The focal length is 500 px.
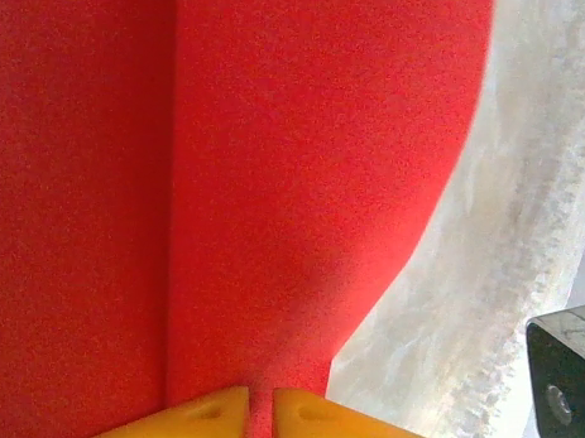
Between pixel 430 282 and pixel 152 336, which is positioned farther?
pixel 430 282

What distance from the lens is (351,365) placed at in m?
0.137

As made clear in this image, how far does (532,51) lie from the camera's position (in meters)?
0.196

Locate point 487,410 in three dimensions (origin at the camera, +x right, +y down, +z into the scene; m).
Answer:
(0.131, 0.130, 0.342)

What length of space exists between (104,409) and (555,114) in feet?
0.858

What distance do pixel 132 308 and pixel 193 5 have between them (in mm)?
43

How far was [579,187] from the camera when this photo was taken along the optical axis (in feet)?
1.308

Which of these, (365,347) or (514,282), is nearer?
(365,347)

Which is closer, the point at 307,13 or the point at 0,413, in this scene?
the point at 0,413

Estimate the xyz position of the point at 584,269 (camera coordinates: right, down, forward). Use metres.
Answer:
(0.351, 0.061, 0.619)

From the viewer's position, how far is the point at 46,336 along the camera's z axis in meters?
0.059

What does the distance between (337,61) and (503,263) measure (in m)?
0.195

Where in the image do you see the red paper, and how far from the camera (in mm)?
(238, 150), 80 mm

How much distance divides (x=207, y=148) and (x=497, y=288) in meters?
0.223

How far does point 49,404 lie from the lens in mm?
61

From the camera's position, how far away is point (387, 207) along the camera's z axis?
128mm

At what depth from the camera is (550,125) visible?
0.256 m

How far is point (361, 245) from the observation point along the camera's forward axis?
0.400ft
